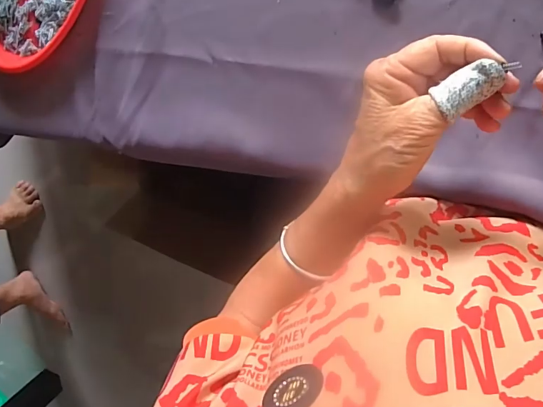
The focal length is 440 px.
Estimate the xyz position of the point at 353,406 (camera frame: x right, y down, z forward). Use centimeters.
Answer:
(3.5, 9.6, 18.9)

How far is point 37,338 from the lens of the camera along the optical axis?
137.2 cm

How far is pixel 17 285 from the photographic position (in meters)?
1.162

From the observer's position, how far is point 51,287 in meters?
1.234

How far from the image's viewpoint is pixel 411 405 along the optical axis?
0.588 feet

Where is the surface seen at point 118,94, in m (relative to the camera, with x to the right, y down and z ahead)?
(-0.158, -0.107, 0.416)

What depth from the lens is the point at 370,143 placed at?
0.837 feet

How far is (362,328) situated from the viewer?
0.725 ft

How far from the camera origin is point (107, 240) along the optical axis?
3.664 feet

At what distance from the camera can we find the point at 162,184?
666mm

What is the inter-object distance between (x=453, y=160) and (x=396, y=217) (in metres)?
0.073

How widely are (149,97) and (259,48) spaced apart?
0.396 ft

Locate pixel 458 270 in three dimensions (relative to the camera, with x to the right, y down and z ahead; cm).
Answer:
(11.9, 4.4, 26.2)

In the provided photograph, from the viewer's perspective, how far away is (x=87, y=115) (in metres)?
0.432
